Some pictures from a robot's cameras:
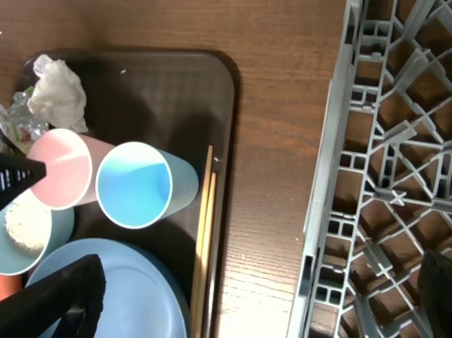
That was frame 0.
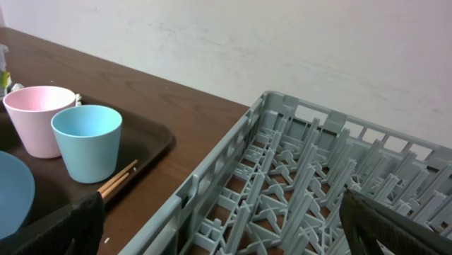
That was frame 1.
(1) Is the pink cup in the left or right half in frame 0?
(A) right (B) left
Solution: (B)
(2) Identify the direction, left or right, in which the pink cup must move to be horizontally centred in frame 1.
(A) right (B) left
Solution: (A)
